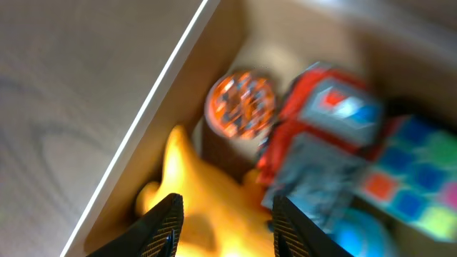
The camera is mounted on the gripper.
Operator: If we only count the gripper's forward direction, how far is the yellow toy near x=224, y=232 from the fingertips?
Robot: About 1.1 in
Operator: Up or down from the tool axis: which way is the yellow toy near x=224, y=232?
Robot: Down
